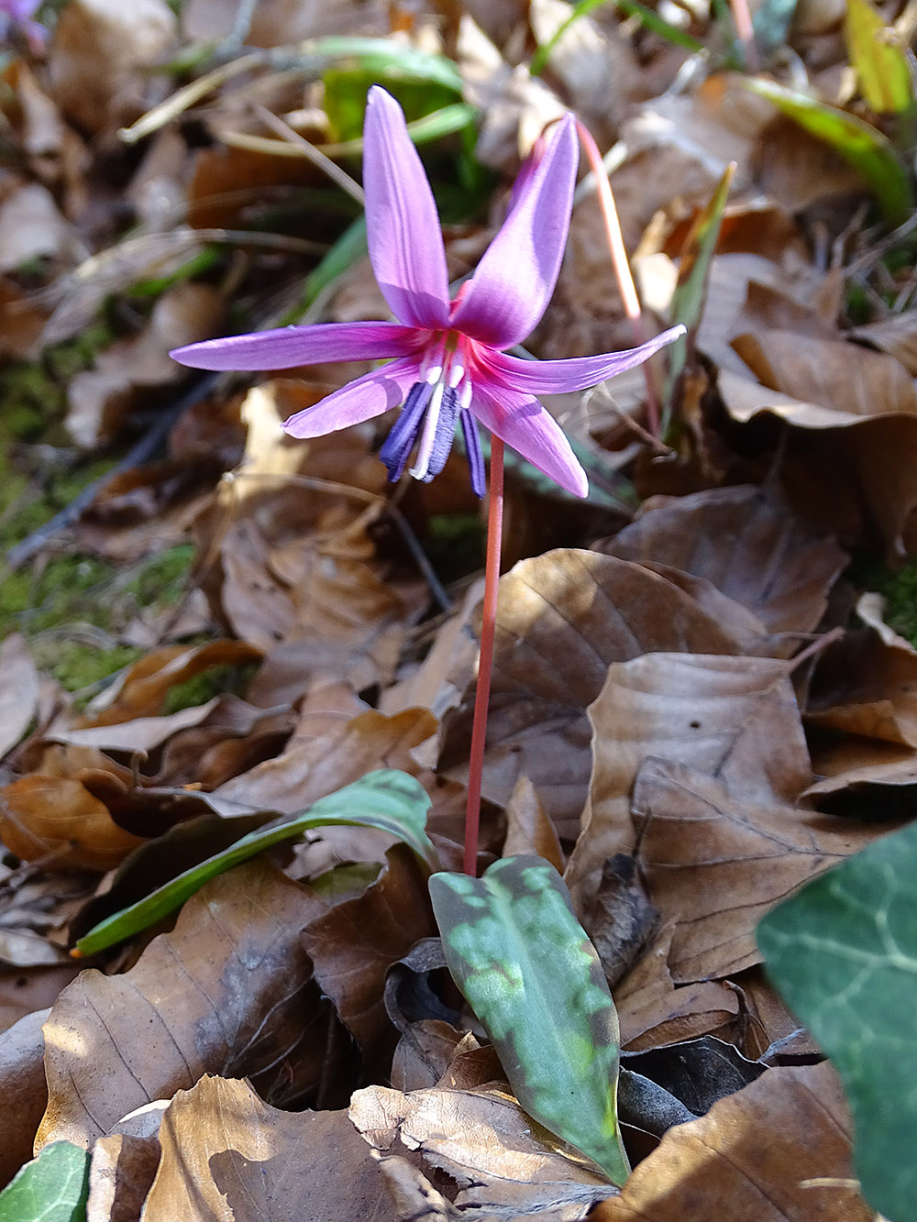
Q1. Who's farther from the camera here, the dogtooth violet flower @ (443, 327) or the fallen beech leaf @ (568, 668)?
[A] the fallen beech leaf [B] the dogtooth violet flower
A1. A

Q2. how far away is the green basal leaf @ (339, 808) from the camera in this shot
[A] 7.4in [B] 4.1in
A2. A

